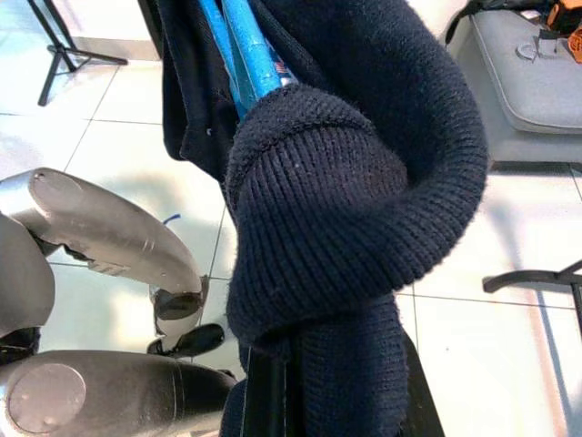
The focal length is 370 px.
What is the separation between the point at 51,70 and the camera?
1.304 meters

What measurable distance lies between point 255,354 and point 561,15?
3.877 feet

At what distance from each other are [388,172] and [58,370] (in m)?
0.344

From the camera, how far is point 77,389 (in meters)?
0.304

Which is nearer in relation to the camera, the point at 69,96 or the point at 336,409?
the point at 336,409

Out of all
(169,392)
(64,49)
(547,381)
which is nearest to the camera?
(169,392)

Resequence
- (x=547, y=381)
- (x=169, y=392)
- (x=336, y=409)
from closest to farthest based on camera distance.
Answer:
(x=336, y=409)
(x=169, y=392)
(x=547, y=381)

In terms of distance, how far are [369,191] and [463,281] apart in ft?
3.368

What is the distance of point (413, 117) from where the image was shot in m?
0.070

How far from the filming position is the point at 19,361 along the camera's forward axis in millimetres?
303

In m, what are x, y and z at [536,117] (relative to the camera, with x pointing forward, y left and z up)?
(0.845, -0.573, 0.224)

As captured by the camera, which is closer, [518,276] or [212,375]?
[212,375]

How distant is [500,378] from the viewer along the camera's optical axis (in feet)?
2.767

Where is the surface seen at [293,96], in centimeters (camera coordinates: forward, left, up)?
(6.6, -0.1, 2.1)

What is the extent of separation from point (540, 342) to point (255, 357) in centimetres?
105.5

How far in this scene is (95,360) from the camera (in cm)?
33.0

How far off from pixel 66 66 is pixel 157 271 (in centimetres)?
123.3

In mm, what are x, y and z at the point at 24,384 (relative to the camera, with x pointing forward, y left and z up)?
(287, 206, -132)

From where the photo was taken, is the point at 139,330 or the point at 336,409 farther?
the point at 139,330

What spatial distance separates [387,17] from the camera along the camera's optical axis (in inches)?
2.92

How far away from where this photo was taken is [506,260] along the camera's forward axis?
0.987 meters

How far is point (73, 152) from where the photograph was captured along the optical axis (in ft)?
3.932
